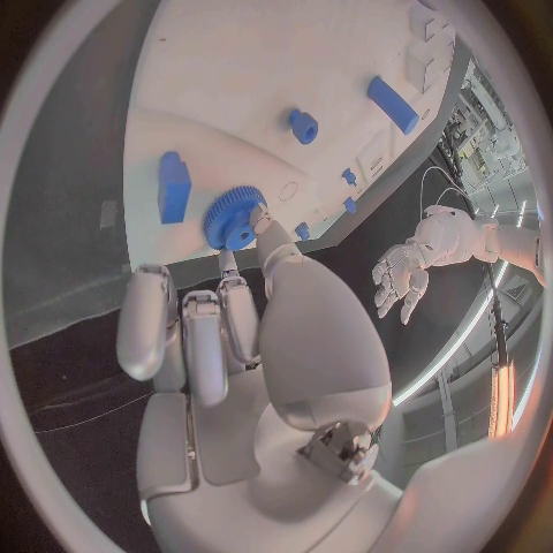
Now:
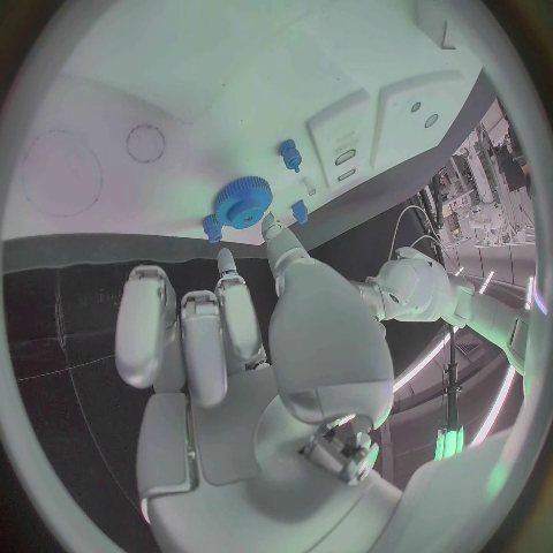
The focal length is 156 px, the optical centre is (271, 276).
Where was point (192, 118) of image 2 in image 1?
[311, 174]
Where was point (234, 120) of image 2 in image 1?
[326, 169]
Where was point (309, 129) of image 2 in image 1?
[357, 159]
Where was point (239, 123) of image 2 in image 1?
[327, 170]
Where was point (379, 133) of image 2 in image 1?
[394, 140]
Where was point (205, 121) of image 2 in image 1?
[315, 174]
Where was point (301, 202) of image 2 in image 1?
[349, 198]
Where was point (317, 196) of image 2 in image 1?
[361, 192]
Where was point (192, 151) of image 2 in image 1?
[305, 189]
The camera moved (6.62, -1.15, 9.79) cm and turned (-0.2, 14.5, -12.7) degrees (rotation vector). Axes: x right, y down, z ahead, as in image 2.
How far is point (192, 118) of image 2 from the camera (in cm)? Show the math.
In image 1: (311, 174)
Lens distortion: too large to triangulate
Depth by eye: about 6.4 cm
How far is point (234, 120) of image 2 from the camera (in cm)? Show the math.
In image 1: (326, 169)
Lens distortion: too large to triangulate
Depth by eye: about 7.7 cm
